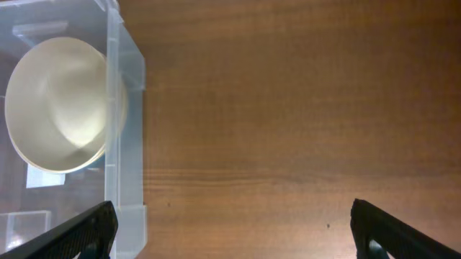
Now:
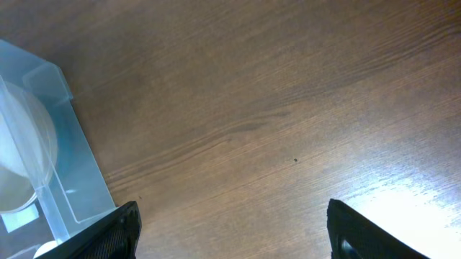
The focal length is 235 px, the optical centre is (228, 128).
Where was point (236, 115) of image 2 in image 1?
[288, 164]
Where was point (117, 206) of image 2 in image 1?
[143, 203]
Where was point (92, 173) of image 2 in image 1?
[136, 163]
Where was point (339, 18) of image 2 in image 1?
[406, 117]
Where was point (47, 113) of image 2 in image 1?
[126, 96]
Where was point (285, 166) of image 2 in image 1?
[317, 228]
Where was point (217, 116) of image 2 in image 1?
[270, 158]
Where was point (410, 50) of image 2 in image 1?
[460, 168]
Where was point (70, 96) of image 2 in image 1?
[144, 87]
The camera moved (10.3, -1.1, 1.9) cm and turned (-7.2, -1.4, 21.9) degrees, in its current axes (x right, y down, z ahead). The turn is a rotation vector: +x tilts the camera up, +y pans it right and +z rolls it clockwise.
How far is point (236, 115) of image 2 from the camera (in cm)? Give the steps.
Match in image 1: (288, 164)
Lens distortion: small
Corrected for the turn = (288, 164) rotated by (7.2, 1.4, -21.9) degrees = (297, 109)
Shift in x = 297 - 236 = 61 px
Pixels from centre = 297 - 228 = 69 px
Depth = (focal length * move right - pixels from centre * move ahead) / shift = (235 * 10.3 - 69 * 1.9) / 61 = (2420.5 - 131.1) / 61 = 2289.4 / 61 = 37.5 cm
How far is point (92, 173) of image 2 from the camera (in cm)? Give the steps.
Match in image 1: (136, 163)
Lens distortion: small
Corrected for the turn = (136, 163) rotated by (7.2, 1.4, -21.9) degrees = (158, 163)
Shift in x = 158 - 92 = 66 px
Pixels from centre = 158 - 228 = -70 px
Depth = (focal length * move right - pixels from centre * move ahead) / shift = (235 * 10.3 - (-70) * 1.9) / 66 = (2420.5 - (-133)) / 66 = 2553.5 / 66 = 38.7 cm
